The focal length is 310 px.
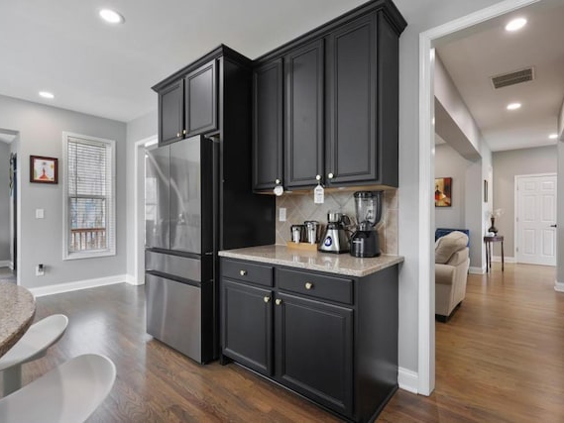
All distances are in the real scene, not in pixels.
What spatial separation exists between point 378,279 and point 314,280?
1.26 feet

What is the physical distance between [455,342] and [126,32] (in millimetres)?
4001

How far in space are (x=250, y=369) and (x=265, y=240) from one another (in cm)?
105

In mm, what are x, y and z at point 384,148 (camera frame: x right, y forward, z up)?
(643, 1927, 398)

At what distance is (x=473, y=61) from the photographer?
10.5 ft

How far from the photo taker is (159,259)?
2839 millimetres

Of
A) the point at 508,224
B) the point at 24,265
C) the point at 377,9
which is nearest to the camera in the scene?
the point at 377,9

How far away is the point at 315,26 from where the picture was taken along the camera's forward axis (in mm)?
2572

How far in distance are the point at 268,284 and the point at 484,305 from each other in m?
3.29

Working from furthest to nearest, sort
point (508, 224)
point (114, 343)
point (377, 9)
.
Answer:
point (508, 224) → point (114, 343) → point (377, 9)

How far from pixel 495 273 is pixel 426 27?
557cm

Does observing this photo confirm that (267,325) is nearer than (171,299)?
Yes

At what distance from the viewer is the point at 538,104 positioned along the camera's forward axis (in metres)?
4.35

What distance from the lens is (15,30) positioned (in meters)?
2.71

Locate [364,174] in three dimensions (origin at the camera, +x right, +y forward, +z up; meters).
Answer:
(0.52, 1.95, 0.23)

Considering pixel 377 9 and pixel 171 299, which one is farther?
pixel 171 299

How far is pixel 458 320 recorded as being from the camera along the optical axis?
333 centimetres

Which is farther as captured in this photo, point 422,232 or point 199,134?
point 199,134

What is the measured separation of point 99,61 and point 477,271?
6.84 metres

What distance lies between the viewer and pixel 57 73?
3544mm

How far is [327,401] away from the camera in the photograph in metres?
1.77

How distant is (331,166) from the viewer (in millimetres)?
2116

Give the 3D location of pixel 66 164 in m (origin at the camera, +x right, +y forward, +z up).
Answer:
(-3.20, 4.74, 0.69)
